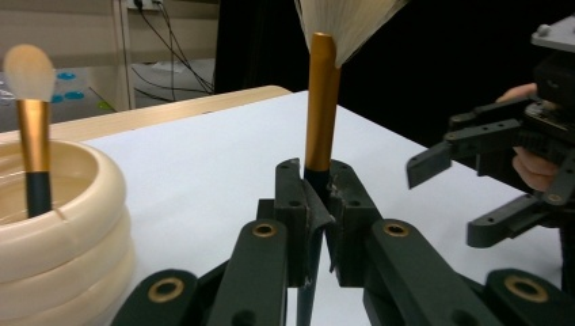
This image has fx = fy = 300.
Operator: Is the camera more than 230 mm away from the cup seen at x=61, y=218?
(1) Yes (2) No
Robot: 2
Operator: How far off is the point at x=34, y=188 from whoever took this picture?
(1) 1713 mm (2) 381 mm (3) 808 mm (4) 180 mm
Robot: 4
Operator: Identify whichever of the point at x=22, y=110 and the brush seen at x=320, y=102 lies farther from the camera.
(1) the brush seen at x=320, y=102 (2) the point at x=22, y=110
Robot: 2
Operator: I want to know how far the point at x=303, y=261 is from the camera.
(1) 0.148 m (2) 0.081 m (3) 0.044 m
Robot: 2
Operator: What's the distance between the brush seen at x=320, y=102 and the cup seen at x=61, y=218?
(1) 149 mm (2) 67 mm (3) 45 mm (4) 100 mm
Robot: 1
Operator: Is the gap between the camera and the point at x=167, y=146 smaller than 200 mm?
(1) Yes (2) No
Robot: 2
